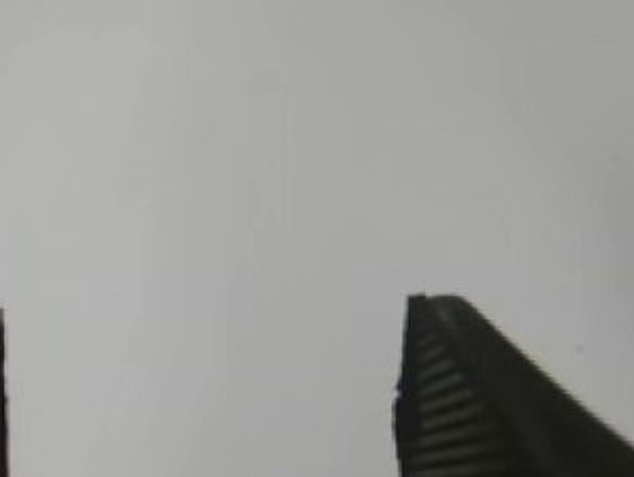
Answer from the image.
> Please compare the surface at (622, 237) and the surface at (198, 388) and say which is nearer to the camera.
The surface at (198, 388)
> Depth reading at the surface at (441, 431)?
About 0.108 meters
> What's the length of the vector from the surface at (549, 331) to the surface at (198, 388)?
About 0.137 meters
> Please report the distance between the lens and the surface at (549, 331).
About 0.413 meters
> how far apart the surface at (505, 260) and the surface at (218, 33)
About 0.164 meters
